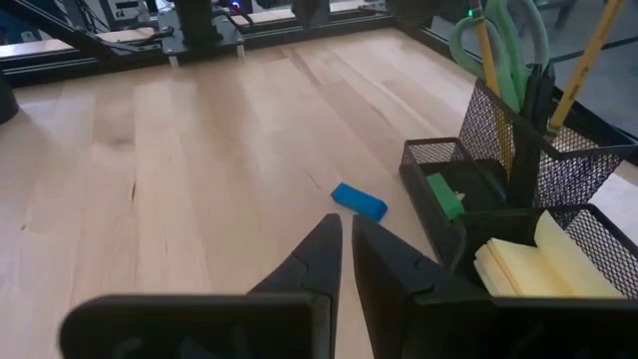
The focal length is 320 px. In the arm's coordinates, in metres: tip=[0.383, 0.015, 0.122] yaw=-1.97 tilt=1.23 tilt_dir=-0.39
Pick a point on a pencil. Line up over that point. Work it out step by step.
Pencil: pixel (595, 45)
Going straight down, the gripper lands: below the picture
Offset right in the picture ≈ 0.161 m
Offset up in the picture ≈ 0.133 m
Picture right, in the arm's axes = (cos(yaw), sin(yaw)) = (cos(-1.97), sin(-1.97)) = (-0.389, -0.921)
Picture up, in the arm's axes = (-sin(yaw), cos(yaw)) = (0.921, -0.389)
Move = offset right × picture right + offset up × picture up = 0.161 × (-0.389, -0.921) + 0.133 × (0.921, -0.389) = (0.060, -0.200) m
New position = tip + move = (0.383, 0.015) + (0.060, -0.200) = (0.443, -0.185) m
Distance to move = √(0.060² + (-0.200)²) = 0.209 m
Lined up before moving (within 0.02 m)? 0.209 ≥ 0.02, so no
